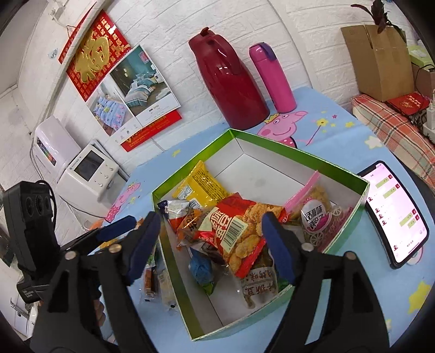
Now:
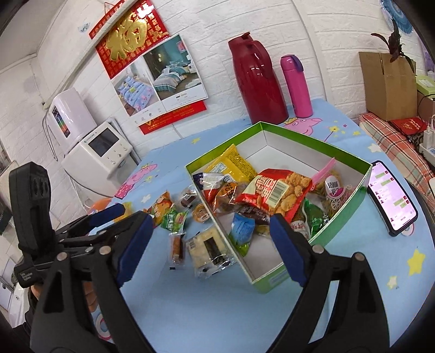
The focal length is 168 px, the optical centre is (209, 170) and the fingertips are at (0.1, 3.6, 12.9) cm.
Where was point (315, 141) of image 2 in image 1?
[292, 150]
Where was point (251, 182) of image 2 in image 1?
[206, 217]
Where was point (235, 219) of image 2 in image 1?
[192, 260]
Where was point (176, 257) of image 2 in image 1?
[148, 290]
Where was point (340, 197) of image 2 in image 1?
[324, 229]
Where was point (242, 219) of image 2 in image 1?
[197, 262]
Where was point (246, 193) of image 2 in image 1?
[202, 230]
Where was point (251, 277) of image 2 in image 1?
[192, 335]
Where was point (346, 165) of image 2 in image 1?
[334, 180]
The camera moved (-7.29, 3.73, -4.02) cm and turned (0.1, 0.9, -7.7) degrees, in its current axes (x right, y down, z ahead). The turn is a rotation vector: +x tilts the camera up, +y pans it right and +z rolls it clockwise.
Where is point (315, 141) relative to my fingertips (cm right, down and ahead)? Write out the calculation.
Match in image 1: (292, 150)
Lens distortion: too large to triangulate
Estimated depth ~ 23.8 cm
Right of the camera ~ 17.7 cm
Down from the camera ~ -4.9 cm
From the fingertips = (right, down, depth) - fingertips = (17.7, -4.9, 23.8) - (0.1, 3.6, 12.9) = (17.6, -8.5, 10.9) cm
Would the fingertips close on that exact spot? no
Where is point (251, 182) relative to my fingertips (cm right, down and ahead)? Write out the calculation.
Match in image 1: (206, 217)
Lens distortion: small
With the camera's turn undone = (206, 217) rotated by (-0.1, -0.9, 7.7) degrees = (197, 216)
Disparity in x = 197 - 251 = -54 px
Pixels from centre = 197 - 209 = -12 px
Depth = (focal length * move right - pixels from centre * move ahead) / disparity = (168 * (-7.29) - (-12) * (-4.02)) / (-54) = (-1224.72 - 48.24) / (-54) = -1272.96 / (-54) = 23.6 cm
Right of the camera = (x - centre x) * depth / focal length = (251 - 209) * 23.6 / 168 = 5.9 cm
Down from the camera = (y - centre y) * depth / focal length = (182 - 170) * 23.6 / 168 = 1.7 cm
From the fingertips = (right, down, depth) - fingertips = (5.9, 1.7, 23.6) - (0.1, 3.6, 12.9) = (5.8, -1.9, 10.7) cm
Would the fingertips close on that exact spot? no
